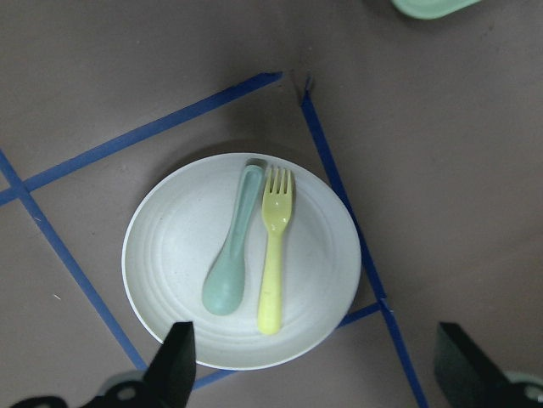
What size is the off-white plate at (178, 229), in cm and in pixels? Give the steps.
Actual size: about 19.8 cm
Opposite edges: (122, 261), (360, 261)
Size in pixels = 360 - 122 = 238 px
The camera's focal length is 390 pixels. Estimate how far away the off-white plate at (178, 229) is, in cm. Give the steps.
Distance = focal length * actual size / size in pixels = 390 * 19.8 / 238 = 32.4 cm
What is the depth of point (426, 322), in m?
0.38
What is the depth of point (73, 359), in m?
0.33
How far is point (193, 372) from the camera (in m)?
0.15
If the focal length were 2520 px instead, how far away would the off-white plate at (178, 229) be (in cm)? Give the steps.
Distance = focal length * actual size / size in pixels = 2520 * 19.8 / 238 = 209.6 cm
